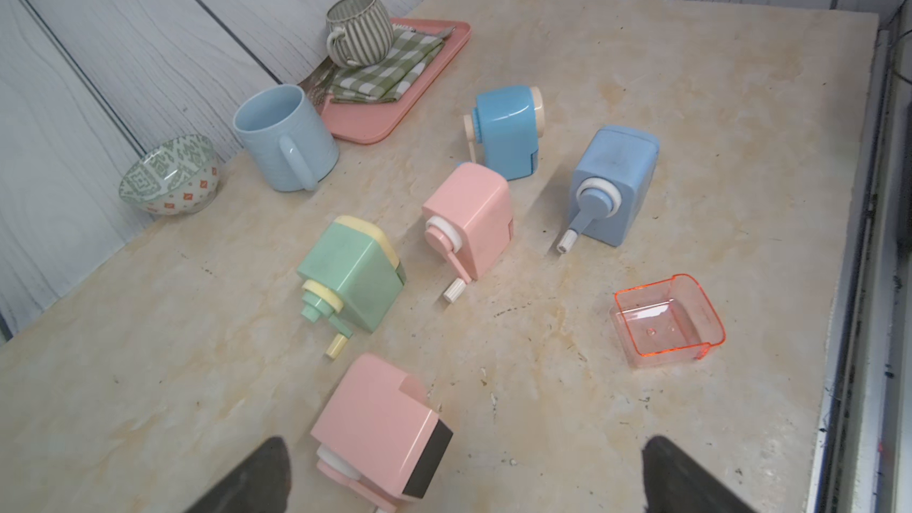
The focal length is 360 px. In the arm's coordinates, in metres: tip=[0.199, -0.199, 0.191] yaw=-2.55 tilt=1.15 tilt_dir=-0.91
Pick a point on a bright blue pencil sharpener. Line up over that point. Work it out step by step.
Bright blue pencil sharpener: pixel (505, 124)
Spot straight below the gripper: (503, 509)
Gap right in the image ≈ 0.032 m
Gap up in the image ≈ 0.280 m
Image right, in the arm's axes = (cos(yaw), sin(yaw)) = (cos(-2.55), sin(-2.55)) = (-0.830, -0.558)
Image up, in the arm's axes = (-sin(yaw), cos(yaw)) = (0.558, -0.830)
Move = gap right × image right + gap up × image up = 0.032 × (-0.830, -0.558) + 0.280 × (0.558, -0.830) = (0.130, -0.250) m
New position = tip + move = (0.199, -0.199) + (0.130, -0.250) = (0.329, -0.449) m
Distance to move = √(0.130² + (-0.250)²) = 0.282 m
Already lined up (within 0.02 m)? 0.282 ≥ 0.02, so no
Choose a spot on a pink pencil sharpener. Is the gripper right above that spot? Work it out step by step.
Pink pencil sharpener: pixel (469, 211)
Spot straight below the gripper: (503, 509)
Gap right in the image ≈ -0.005 m
Gap up in the image ≈ 0.173 m
Image right, in the arm's axes = (cos(yaw), sin(yaw)) = (cos(-2.55), sin(-2.55)) = (-0.830, -0.558)
Image up, in the arm's axes = (-sin(yaw), cos(yaw)) = (0.558, -0.830)
Move = gap right × image right + gap up × image up = -0.005 × (-0.830, -0.558) + 0.173 × (0.558, -0.830) = (0.101, -0.141) m
New position = tip + move = (0.199, -0.199) + (0.101, -0.141) = (0.300, -0.340) m
Distance to move = √(0.101² + (-0.141)²) = 0.173 m
Lined up (within 0.02 m)? 0.173 ≥ 0.02, so no
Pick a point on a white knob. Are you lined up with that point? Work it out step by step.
White knob: pixel (569, 238)
Spot straight below the gripper: (503, 509)
Gap right in the image ≈ 0.076 m
Gap up in the image ≈ 0.181 m
Image right, in the arm's axes = (cos(yaw), sin(yaw)) = (cos(-2.55), sin(-2.55)) = (-0.830, -0.558)
Image up, in the arm's axes = (-sin(yaw), cos(yaw)) = (0.558, -0.830)
Move = gap right × image right + gap up × image up = 0.076 × (-0.830, -0.558) + 0.181 × (0.558, -0.830) = (0.038, -0.193) m
New position = tip + move = (0.199, -0.199) + (0.038, -0.193) = (0.237, -0.392) m
Distance to move = √(0.038² + (-0.193)²) = 0.197 m
Lined up (within 0.02 m)? 0.197 ≥ 0.02, so no
